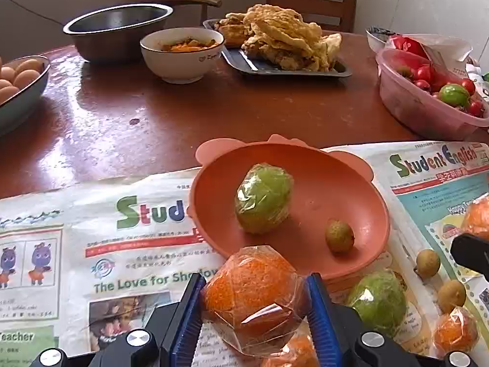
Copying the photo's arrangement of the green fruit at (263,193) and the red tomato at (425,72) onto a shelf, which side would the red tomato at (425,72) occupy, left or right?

right

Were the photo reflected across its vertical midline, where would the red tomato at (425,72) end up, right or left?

left

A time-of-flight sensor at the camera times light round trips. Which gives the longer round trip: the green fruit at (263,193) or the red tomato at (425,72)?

the red tomato

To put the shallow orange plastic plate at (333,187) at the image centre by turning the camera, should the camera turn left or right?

right

